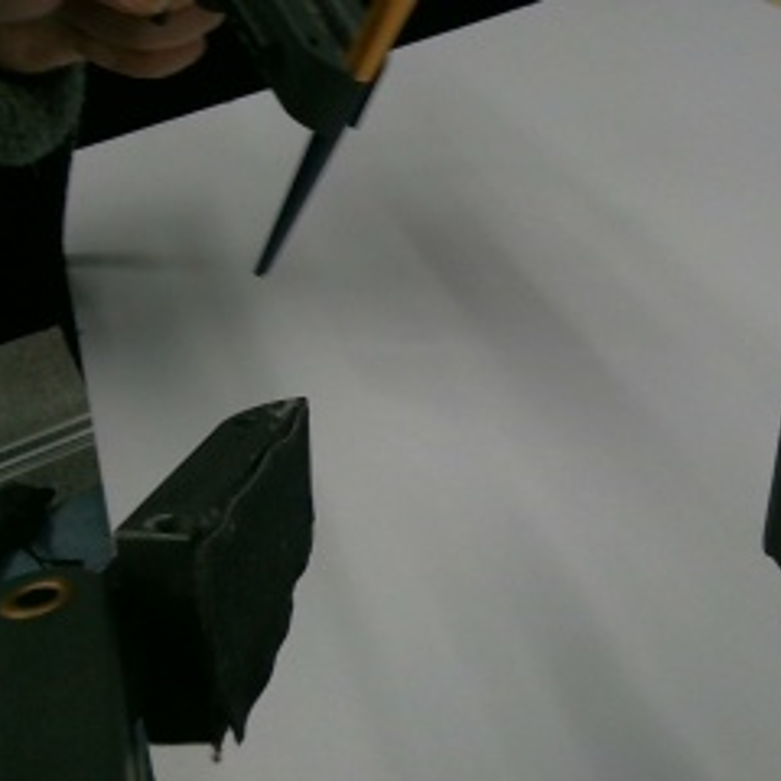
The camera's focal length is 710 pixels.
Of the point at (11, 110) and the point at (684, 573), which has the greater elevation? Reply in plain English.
The point at (11, 110) is higher.
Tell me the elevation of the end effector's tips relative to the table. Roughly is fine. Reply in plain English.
I'd estimate 12 centimeters.
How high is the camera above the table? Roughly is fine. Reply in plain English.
It's 21 centimeters up.
